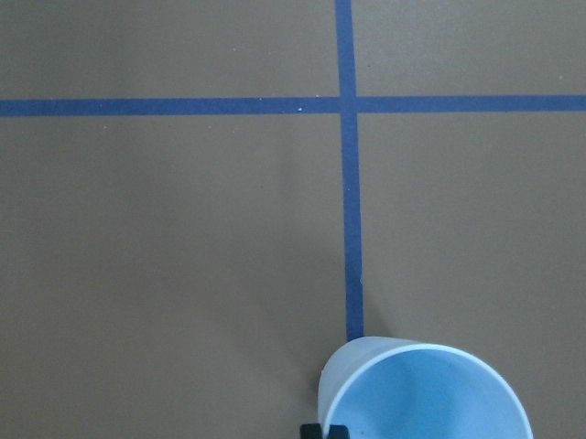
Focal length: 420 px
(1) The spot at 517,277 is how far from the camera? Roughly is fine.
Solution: 10 inches
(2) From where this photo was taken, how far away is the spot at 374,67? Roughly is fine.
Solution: 10 inches
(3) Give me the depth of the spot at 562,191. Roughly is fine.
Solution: 10 inches
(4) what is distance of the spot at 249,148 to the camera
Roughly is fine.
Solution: 10 inches
